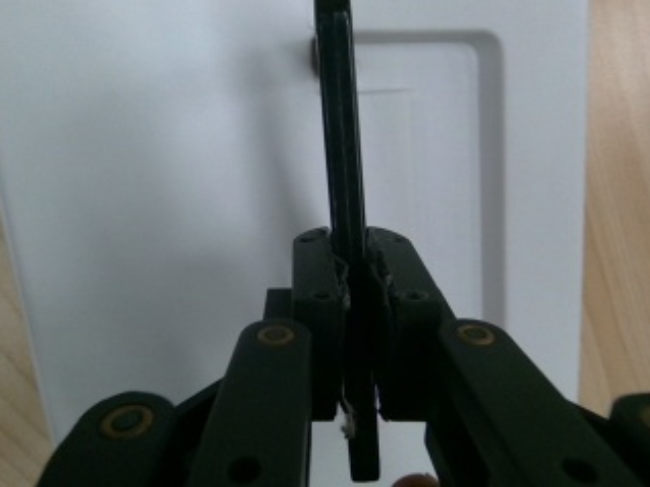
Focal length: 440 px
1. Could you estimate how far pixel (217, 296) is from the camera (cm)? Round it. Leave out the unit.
15
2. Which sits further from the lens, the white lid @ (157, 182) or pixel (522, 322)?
pixel (522, 322)
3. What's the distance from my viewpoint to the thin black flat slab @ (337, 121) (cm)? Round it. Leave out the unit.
9
